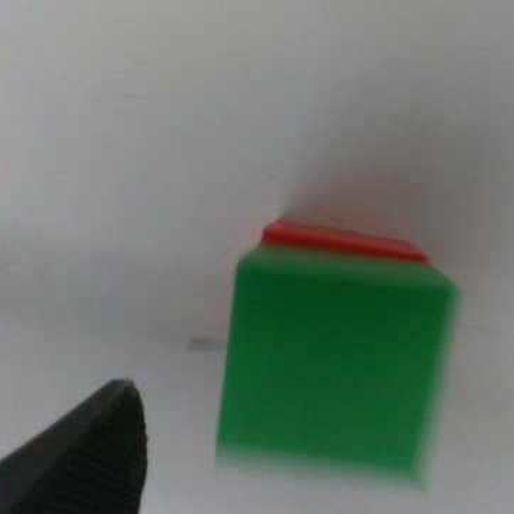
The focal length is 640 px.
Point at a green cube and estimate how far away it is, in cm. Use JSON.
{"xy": [340, 314], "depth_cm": 13.8}
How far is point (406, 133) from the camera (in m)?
0.233
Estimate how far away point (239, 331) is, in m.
0.139
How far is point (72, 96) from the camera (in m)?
0.235
